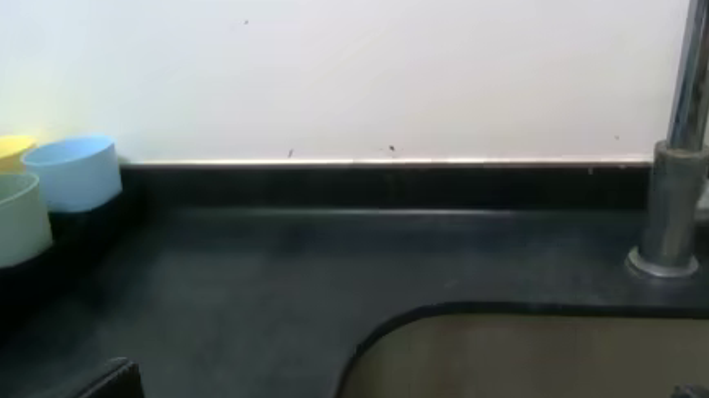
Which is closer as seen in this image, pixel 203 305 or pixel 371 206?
pixel 203 305

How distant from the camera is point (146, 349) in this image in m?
0.363

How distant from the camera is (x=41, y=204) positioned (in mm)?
434

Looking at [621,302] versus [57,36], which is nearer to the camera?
[621,302]

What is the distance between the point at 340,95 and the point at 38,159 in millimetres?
279

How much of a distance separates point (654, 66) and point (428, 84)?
18.6 centimetres

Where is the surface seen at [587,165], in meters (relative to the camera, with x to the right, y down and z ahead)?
(0.203, -0.029, 0.451)

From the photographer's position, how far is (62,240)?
1.448ft

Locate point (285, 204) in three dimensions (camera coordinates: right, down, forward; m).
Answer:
(-0.065, 0.006, 0.523)

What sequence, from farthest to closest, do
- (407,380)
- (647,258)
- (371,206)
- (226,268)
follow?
(371,206)
(226,268)
(647,258)
(407,380)

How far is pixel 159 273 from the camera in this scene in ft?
1.463

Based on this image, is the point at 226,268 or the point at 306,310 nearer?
the point at 306,310

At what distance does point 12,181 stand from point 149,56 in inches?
6.18

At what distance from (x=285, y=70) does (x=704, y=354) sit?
1.283 ft

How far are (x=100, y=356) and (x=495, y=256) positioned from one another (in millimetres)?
284

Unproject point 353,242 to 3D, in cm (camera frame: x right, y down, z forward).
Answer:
(0.0, 3.7, 45.4)

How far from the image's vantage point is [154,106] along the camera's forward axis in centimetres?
53.2

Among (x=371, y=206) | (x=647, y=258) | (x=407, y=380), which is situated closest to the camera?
(x=407, y=380)

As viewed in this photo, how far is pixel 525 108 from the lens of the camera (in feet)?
1.499

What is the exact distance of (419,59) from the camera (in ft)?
1.509

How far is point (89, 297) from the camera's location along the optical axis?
0.425 meters

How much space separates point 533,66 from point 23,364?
433 mm

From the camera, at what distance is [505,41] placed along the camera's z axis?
438 millimetres
